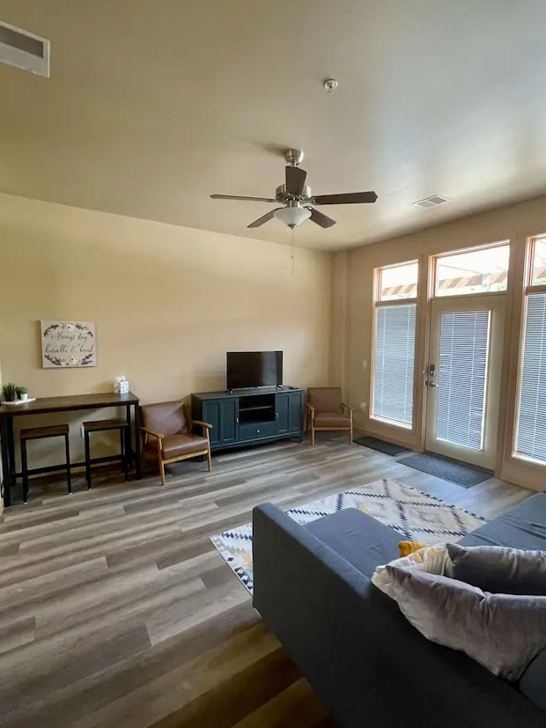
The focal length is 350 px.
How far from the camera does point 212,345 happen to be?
16.2 ft

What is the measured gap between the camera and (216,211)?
13.1ft

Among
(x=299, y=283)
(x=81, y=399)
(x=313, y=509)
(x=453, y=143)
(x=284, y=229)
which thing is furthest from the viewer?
(x=299, y=283)

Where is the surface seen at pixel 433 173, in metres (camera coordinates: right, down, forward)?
(1.40, -1.65, 3.05)

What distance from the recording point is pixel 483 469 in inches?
160

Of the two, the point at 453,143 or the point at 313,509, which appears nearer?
the point at 453,143

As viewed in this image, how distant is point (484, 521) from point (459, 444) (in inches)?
60.4

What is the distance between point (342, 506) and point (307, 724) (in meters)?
1.87

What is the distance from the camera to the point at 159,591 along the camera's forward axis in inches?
85.4

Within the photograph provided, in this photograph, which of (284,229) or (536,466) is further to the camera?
(284,229)

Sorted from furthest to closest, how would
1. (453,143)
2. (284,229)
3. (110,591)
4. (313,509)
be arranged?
(284,229) → (313,509) → (453,143) → (110,591)

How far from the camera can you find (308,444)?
5.06 metres

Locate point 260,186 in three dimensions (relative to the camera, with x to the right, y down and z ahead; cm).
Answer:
(-12, -168, 334)

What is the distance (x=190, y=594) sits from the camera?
7.02 feet

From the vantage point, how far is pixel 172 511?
10.4 feet

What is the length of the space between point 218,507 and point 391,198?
3.50 m

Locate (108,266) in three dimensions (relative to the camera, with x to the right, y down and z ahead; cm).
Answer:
(-193, -115, 415)

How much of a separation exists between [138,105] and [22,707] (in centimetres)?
317

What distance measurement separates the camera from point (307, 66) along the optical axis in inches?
73.3

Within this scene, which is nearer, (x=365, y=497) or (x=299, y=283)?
(x=365, y=497)

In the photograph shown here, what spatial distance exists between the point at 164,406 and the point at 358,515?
2829mm

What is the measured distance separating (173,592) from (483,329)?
13.2ft

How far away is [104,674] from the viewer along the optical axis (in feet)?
5.41
